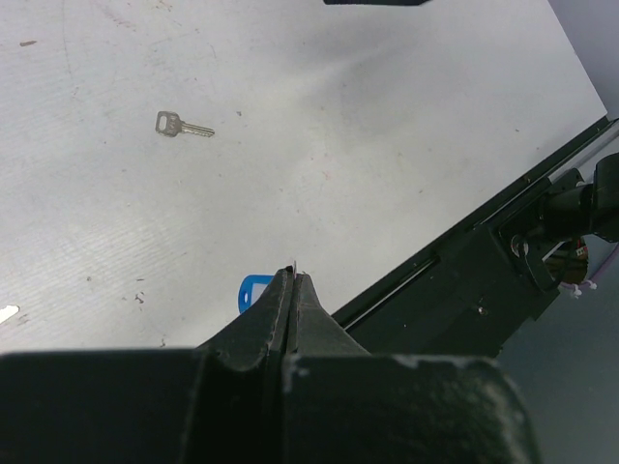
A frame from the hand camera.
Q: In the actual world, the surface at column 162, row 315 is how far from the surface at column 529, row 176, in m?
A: 0.497 m
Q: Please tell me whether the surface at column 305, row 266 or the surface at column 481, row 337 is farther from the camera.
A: the surface at column 481, row 337
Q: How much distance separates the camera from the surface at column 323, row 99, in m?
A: 0.419 m
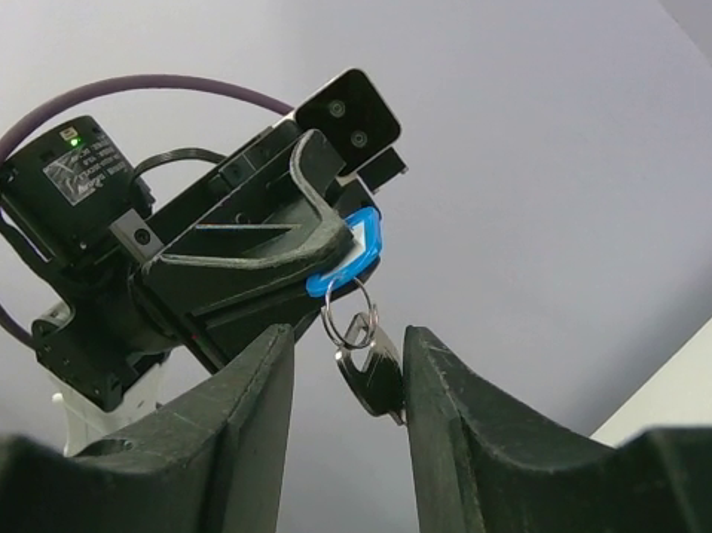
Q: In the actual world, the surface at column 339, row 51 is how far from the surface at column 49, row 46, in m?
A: 0.347 m
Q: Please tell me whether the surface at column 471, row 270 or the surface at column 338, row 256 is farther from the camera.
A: the surface at column 471, row 270
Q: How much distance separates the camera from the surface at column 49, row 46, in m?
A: 0.694 m
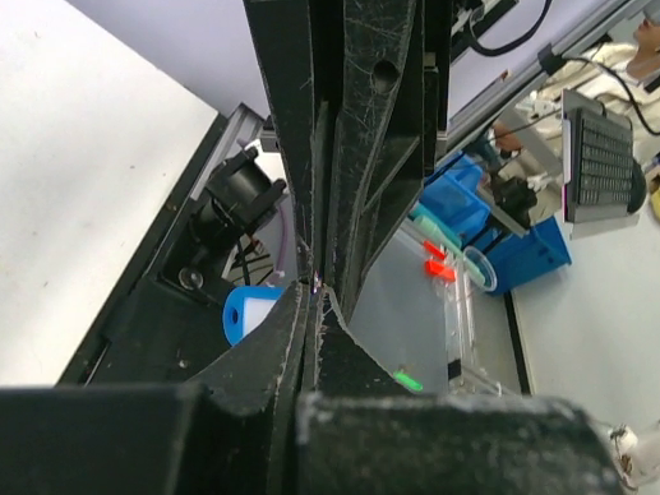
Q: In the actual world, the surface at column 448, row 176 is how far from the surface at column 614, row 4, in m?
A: 0.484 m
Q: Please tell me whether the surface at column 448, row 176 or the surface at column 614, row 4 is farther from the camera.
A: the surface at column 448, row 176
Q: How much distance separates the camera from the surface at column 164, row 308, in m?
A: 0.557 m
